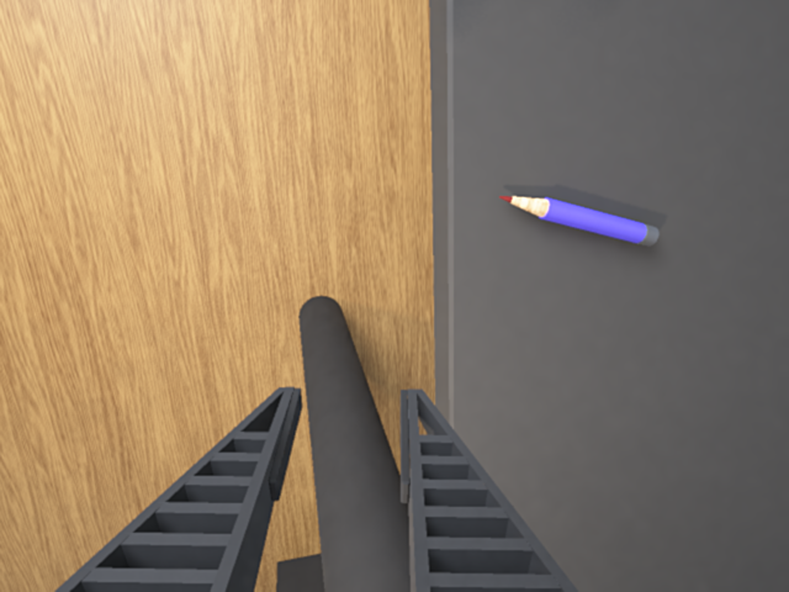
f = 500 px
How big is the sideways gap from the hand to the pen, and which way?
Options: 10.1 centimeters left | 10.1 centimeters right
10.1 centimeters right
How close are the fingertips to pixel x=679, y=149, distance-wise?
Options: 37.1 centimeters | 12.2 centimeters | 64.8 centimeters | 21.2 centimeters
21.2 centimeters
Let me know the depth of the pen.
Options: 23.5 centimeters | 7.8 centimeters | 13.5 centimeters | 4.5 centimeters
23.5 centimeters
